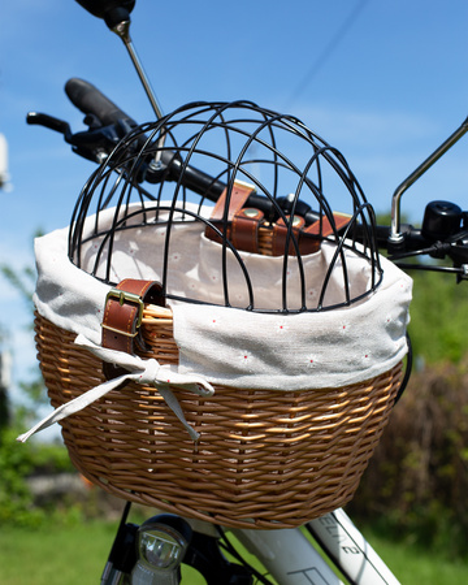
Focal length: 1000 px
Assess if the brass buckle at pixel (126, 299) is at a larger distance from the camera than the black handlebar grip. Write 1 for yes and 0 for no.
=> 0
what's the real distance the brass buckle at pixel (126, 299) to the wicker basket at pixel (233, 443)
=> I get 17.7 centimeters.
Depth of point (66, 371) from the viewer?
=> It's roughly 105.0 centimeters from the lens.
What's the depth of the wicker basket in this frame?
=> It's about 98.2 centimeters away.
The white linen fabric liner is less than 200 centimeters from camera, true? Write 1 for yes and 0 for no.
=> 1
